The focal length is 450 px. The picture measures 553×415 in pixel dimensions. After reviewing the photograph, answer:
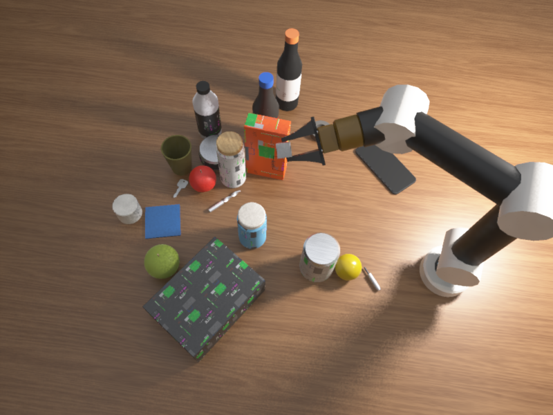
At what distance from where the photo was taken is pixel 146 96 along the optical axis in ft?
3.931

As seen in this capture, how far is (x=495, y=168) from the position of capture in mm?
690

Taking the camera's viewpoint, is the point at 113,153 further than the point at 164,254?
Yes

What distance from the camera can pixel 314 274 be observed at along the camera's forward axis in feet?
3.069

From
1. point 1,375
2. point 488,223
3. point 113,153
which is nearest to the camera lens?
point 488,223

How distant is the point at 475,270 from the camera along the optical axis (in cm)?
86.3

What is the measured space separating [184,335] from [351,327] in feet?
1.116

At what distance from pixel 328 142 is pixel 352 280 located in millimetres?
341

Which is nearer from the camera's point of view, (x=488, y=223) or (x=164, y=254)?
(x=488, y=223)

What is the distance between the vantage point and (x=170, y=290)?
2.936 ft

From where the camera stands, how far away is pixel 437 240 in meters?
1.039

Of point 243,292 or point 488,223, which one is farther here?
point 243,292

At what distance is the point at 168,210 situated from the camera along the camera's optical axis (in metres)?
1.048

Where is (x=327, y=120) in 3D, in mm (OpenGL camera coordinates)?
(134, 225, -1181)

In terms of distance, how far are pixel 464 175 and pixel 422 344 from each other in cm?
39.6

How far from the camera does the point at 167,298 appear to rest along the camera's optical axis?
88.8cm

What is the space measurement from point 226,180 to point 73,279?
0.392m

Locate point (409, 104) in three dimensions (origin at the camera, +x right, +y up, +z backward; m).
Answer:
(0.224, 0.174, -0.767)

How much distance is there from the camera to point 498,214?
724 millimetres

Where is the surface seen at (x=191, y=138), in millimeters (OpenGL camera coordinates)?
(-213, 173, -1143)

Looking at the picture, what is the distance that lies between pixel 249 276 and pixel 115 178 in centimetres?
42.6

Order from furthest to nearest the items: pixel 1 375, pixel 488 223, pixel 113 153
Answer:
pixel 113 153 → pixel 1 375 → pixel 488 223

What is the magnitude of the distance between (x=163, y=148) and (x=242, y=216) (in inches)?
10.67
